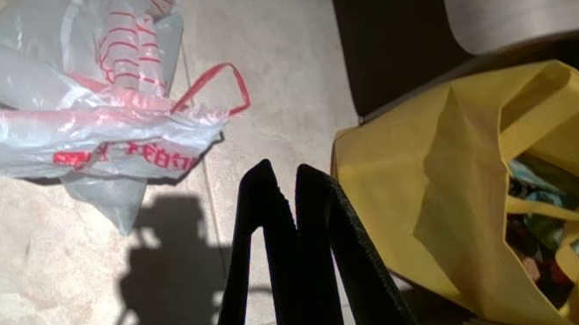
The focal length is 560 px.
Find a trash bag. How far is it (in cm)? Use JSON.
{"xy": [36, 103], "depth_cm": 49.0}
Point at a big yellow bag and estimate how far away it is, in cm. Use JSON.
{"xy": [418, 164], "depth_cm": 57.8}
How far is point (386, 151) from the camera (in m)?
0.613
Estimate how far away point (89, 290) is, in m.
0.694
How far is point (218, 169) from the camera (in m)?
0.729
